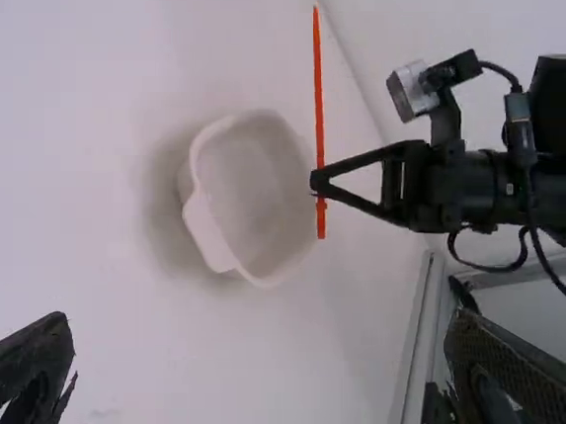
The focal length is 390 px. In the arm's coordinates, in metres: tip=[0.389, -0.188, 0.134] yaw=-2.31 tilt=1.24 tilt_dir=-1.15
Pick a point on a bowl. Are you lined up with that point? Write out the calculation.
Bowl: pixel (251, 197)
Going straight down, the gripper lands at: (3, 387)
Error right in the image ~ 0.175 m
Error up in the image ~ 0.193 m
Image right, in the arm's axes = (cos(yaw), sin(yaw)) = (cos(-2.31), sin(-2.31)) = (-0.674, -0.739)
Image up, in the arm's axes = (-sin(yaw), cos(yaw)) = (0.739, -0.674)
Move = error right * image right + error up * image up = 0.175 * (-0.674, -0.739) + 0.193 * (0.739, -0.674) = (0.025, -0.259) m
Goal = tip + move = (0.389, -0.188) + (0.025, -0.259) = (0.414, -0.447) m
Distance to move = sqrt(0.025**2 + (-0.259)**2) = 0.260 m
Lined up (within 0.02 m)? 0.260 >= 0.02, so no
